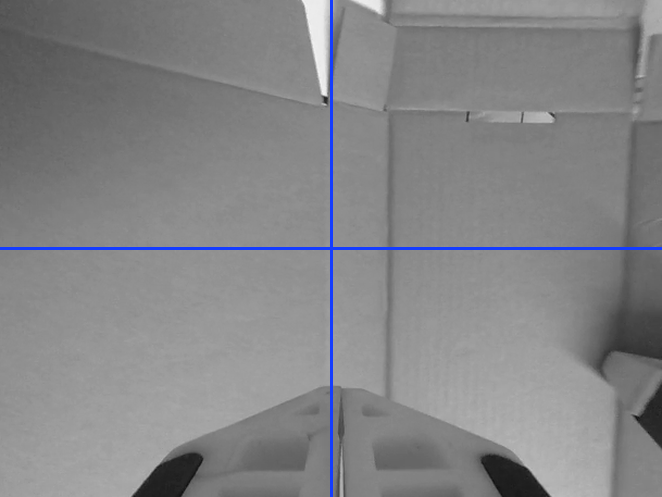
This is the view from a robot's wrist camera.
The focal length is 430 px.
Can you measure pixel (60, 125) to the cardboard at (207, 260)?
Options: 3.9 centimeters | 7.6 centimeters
7.6 centimeters
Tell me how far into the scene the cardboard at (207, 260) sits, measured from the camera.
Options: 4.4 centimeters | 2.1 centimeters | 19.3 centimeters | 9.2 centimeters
19.3 centimeters
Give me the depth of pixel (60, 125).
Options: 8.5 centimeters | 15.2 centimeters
15.2 centimeters
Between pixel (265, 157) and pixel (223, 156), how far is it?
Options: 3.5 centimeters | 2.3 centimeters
2.3 centimeters
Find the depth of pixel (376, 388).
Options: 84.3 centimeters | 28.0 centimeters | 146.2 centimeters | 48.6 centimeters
28.0 centimeters
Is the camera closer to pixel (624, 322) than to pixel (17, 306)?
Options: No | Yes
No
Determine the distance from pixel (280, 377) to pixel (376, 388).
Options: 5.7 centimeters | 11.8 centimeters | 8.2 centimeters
8.2 centimeters
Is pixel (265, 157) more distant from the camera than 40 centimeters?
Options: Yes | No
No
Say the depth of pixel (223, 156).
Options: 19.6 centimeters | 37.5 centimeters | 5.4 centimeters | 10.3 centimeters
19.6 centimeters
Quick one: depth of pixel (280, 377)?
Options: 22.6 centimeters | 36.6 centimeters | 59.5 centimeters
22.6 centimeters
